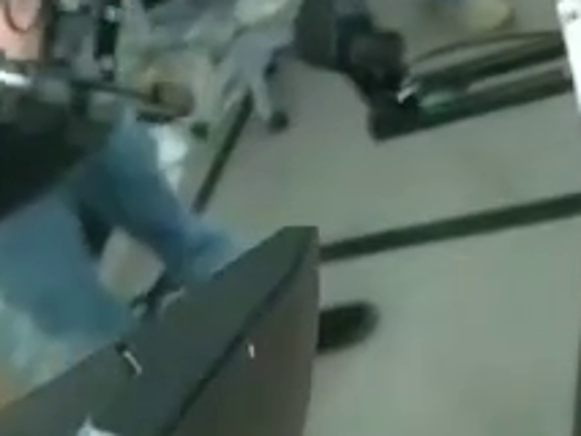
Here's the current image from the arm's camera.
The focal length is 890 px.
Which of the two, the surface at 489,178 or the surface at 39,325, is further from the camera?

The surface at 489,178 sits farther back.

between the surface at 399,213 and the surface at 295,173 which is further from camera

The surface at 295,173, by depth.

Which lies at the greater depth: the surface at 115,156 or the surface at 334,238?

That would be the surface at 334,238.

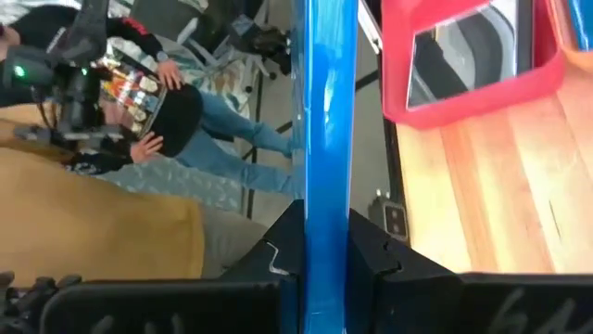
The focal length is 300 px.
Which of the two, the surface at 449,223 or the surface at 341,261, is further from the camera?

The surface at 449,223 sits farther back.

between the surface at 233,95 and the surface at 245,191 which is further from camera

The surface at 233,95, by depth.

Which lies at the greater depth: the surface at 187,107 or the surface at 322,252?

That would be the surface at 187,107.

